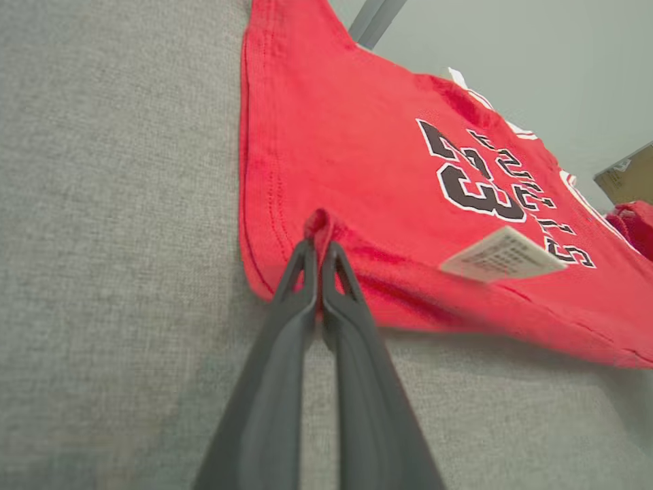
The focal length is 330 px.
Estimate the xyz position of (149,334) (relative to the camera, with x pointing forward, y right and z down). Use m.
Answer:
(0.107, -0.059, 0.030)

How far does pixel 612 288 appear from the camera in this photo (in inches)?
11.10

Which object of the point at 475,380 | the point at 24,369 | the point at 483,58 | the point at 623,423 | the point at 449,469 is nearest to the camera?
the point at 24,369

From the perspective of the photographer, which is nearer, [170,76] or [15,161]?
[15,161]

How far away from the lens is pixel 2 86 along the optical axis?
0.114 m

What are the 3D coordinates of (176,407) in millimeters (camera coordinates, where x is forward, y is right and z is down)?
(104, -48, 52)

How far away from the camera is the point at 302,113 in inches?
7.88

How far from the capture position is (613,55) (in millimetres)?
699

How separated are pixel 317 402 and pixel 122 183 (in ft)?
0.370

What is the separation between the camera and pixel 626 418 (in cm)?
24.5

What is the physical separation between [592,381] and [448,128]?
0.220 metres

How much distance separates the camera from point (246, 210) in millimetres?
144

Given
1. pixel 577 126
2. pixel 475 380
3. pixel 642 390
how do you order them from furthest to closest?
pixel 577 126 > pixel 642 390 > pixel 475 380

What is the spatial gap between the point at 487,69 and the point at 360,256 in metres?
0.729

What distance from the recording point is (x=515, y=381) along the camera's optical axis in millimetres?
191

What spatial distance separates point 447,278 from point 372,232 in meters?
0.046

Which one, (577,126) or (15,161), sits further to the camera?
(577,126)

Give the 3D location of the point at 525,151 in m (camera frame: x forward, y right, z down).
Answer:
(0.351, 0.207, -0.098)

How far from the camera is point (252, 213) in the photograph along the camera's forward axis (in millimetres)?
145

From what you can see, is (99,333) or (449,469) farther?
(449,469)

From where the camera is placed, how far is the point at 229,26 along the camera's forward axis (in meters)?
0.210

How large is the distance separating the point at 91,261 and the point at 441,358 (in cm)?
15.9

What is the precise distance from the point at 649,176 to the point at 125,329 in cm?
139.3
